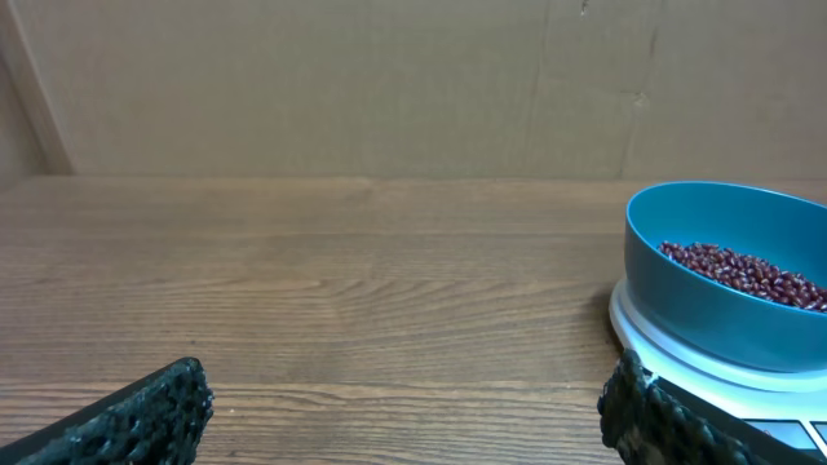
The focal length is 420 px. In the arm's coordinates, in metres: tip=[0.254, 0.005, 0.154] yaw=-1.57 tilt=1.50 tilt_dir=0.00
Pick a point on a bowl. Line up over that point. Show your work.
Bowl: pixel (765, 335)
Going straight down, the gripper lands: below the image
Error right in the image ≈ 0.196 m
Error up in the image ≈ 0.107 m
Image right, in the arm's axes = (cos(yaw), sin(yaw)) = (cos(-1.57), sin(-1.57)) = (0.001, -1.000)
Image up, in the arm's axes = (-sin(yaw), cos(yaw)) = (1.000, 0.001)
Move = error right × image right + error up × image up = 0.196 × (0.001, -1.000) + 0.107 × (1.000, 0.001) = (0.107, -0.196) m
Target = tip + move = (0.254, 0.005) + (0.107, -0.196) = (0.361, -0.191) m
Length of the move = √(0.107² + (-0.196)²) = 0.223 m
Lined up before the move (within 0.02 m)? 0.223 ≥ 0.02, so no
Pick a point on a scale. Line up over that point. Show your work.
Scale: pixel (773, 399)
Going straight down, the gripper lands: below the image
Error right in the image ≈ 0.227 m
Error up in the image ≈ 0.109 m
Image right, in the arm's axes = (cos(yaw), sin(yaw)) = (cos(-1.57), sin(-1.57)) = (0.001, -1.000)
Image up, in the arm's axes = (-sin(yaw), cos(yaw)) = (1.000, 0.001)
Move = error right × image right + error up × image up = 0.227 × (0.001, -1.000) + 0.109 × (1.000, 0.001) = (0.109, -0.227) m
Target = tip + move = (0.254, 0.005) + (0.109, -0.227) = (0.363, -0.222) m
Length of the move = √(0.109² + (-0.227)²) = 0.252 m
Lined up before the move (within 0.02 m)? 0.252 ≥ 0.02, so no
